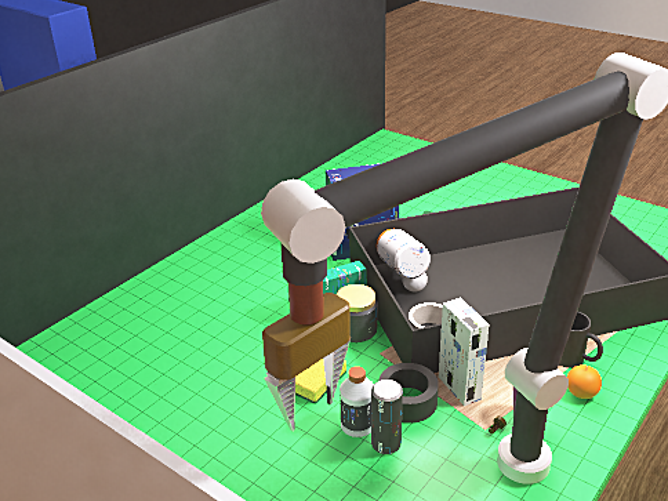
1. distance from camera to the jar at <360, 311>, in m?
1.56 meters
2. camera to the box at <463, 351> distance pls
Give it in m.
1.39 meters
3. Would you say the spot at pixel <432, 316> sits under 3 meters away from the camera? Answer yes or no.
yes
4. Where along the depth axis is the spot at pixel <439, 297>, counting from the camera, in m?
1.73 meters
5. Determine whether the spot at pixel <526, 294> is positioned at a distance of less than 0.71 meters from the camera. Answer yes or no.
no
